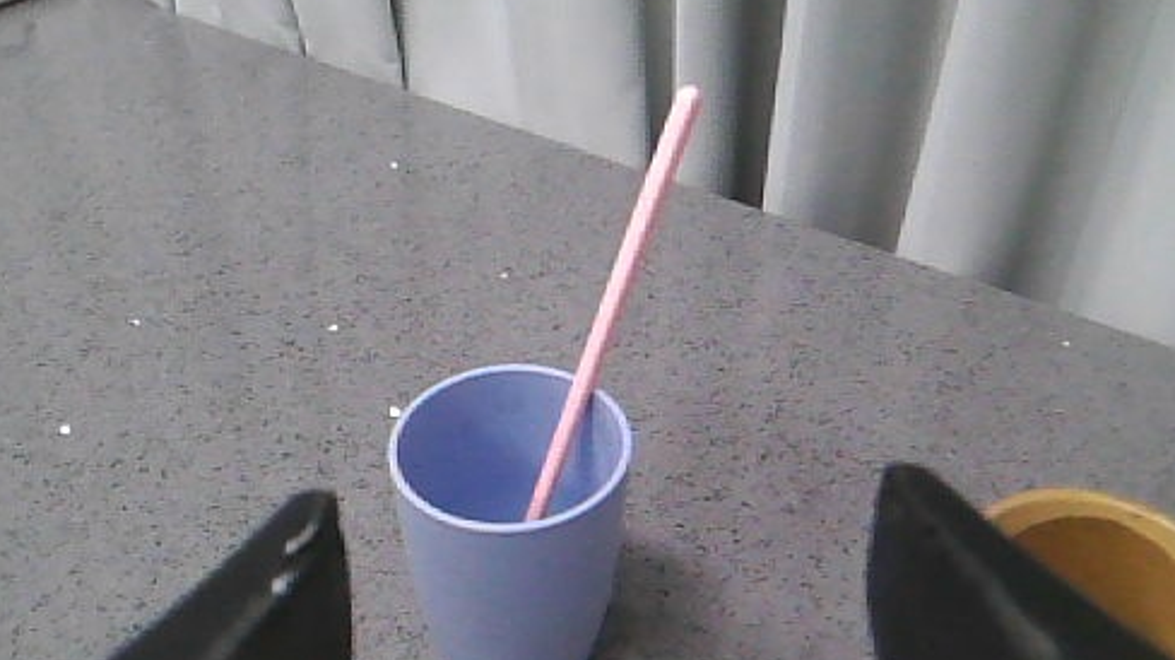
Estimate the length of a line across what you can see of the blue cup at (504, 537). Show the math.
True size ≈ 6.9 cm
Opposite edges: (408, 554), (621, 517)
Size in the image = √((621 − 408)² + (554 − 517)²) = 216 px
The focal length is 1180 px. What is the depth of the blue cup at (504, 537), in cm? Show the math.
Depth = focal length × true size / size in the image = 1180 × 6.9 / 216 = 37.7 cm
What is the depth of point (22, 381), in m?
0.564
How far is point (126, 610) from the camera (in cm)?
45.5
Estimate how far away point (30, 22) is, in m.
0.913
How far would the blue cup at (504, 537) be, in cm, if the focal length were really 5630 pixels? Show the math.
Depth = focal length × true size / size in the image = 5630 × 6.9 / 216 = 179.8 cm
